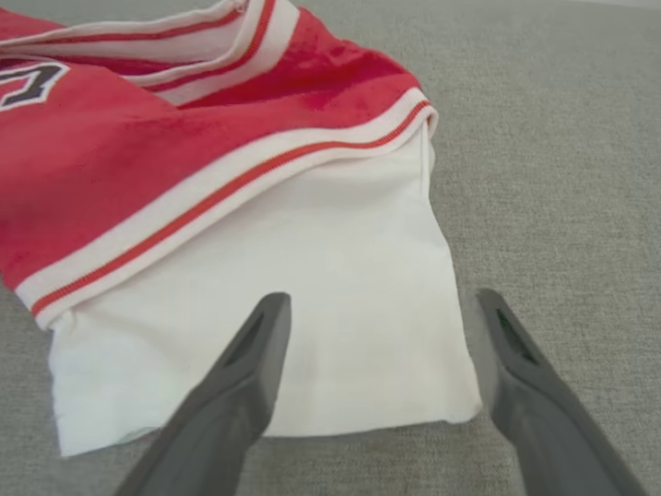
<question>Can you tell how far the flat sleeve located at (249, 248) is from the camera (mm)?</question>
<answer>The z-distance from the camera to the flat sleeve located at (249, 248) is 167mm.</answer>
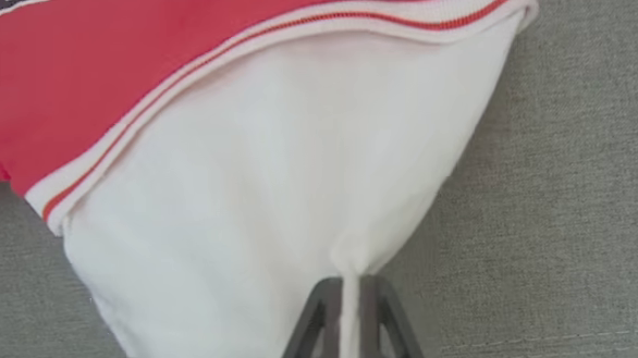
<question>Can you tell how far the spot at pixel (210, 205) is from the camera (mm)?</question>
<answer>The z-distance from the camera to the spot at pixel (210, 205) is 147mm.</answer>
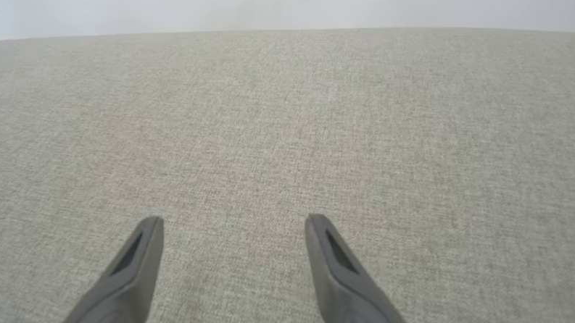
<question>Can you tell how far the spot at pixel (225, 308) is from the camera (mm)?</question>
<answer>The z-distance from the camera to the spot at pixel (225, 308) is 117mm.</answer>
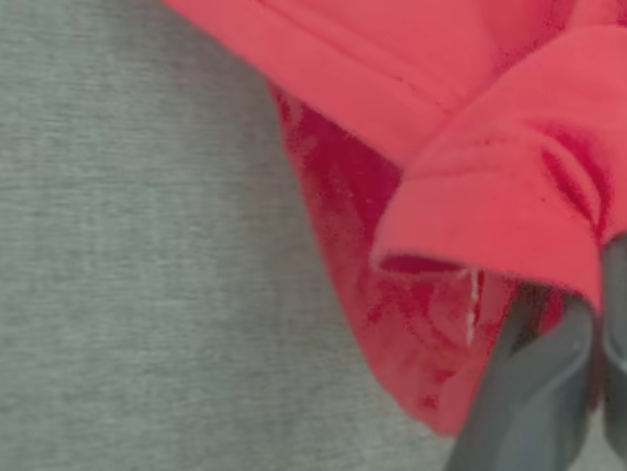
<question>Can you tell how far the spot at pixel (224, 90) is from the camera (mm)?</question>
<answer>The z-distance from the camera to the spot at pixel (224, 90) is 201mm.</answer>
